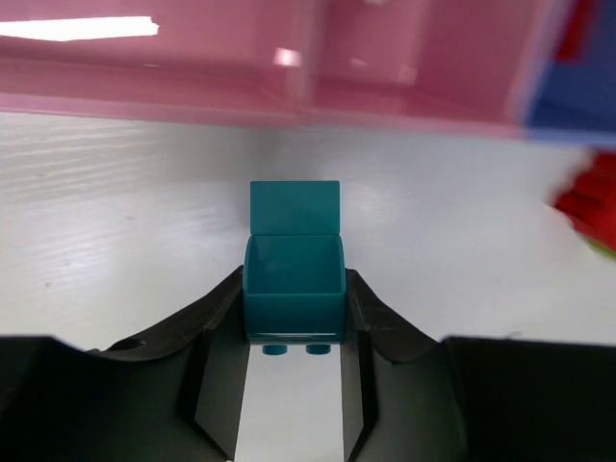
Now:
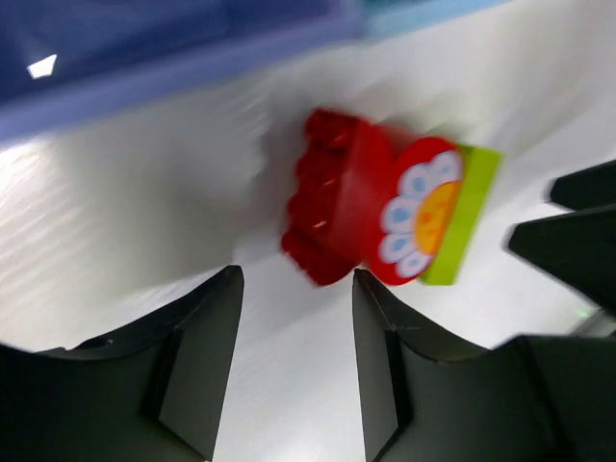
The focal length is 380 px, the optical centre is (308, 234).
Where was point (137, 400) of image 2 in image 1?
on the gripper
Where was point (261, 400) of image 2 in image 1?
hidden
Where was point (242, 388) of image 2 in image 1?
hidden
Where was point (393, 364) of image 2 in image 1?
on the gripper
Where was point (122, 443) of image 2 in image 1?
on the gripper
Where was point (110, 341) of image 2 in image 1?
on the gripper
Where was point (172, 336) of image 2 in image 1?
on the gripper
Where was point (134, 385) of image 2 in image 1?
on the gripper
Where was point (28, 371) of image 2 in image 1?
on the gripper
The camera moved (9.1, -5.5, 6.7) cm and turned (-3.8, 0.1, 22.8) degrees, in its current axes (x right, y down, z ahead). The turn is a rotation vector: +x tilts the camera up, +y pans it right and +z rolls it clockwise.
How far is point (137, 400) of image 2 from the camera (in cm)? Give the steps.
In image 1: it moves with the camera, so can't triangulate
Depth by eye: about 6.2 cm
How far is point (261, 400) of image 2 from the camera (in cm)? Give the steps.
In image 1: hidden, so can't triangulate
Depth by eye: about 19.5 cm
